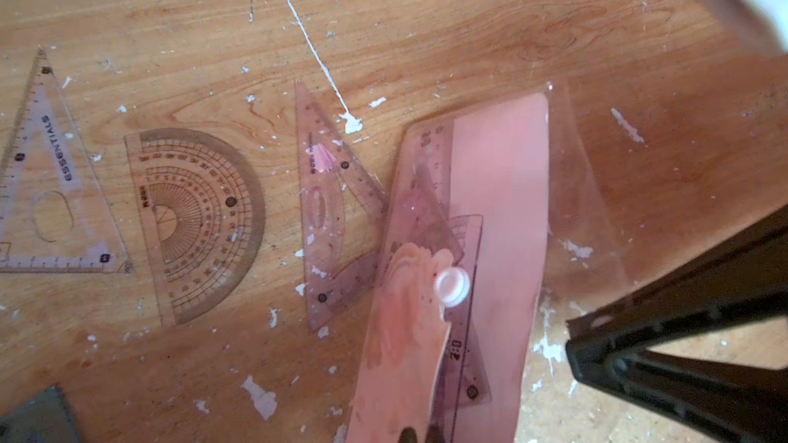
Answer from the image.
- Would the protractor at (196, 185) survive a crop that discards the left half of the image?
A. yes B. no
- B.
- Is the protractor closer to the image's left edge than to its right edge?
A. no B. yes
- B.
